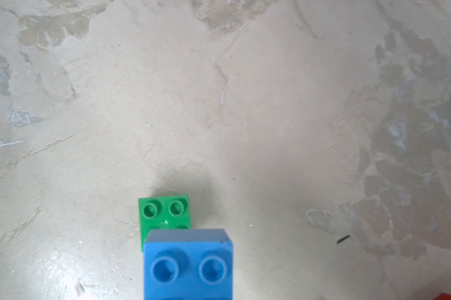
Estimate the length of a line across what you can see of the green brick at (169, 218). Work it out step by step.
True span: about 3.4 cm
Edge pixels: (139, 221), (189, 217)
Span in the image = sqrt((189 - 139)^2 + (221 - 217)^2) = 50 px
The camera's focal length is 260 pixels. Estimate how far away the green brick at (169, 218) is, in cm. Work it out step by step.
Distance from the camera = focal length * true span / span in the image = 260 * 3.4 / 50 = 17.7 cm
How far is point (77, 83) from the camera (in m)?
0.206
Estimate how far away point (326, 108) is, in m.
0.204
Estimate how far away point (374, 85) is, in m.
0.205
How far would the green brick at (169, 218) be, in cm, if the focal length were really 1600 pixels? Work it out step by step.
Distance from the camera = focal length * true span / span in the image = 1600 * 3.4 / 50 = 108.8 cm
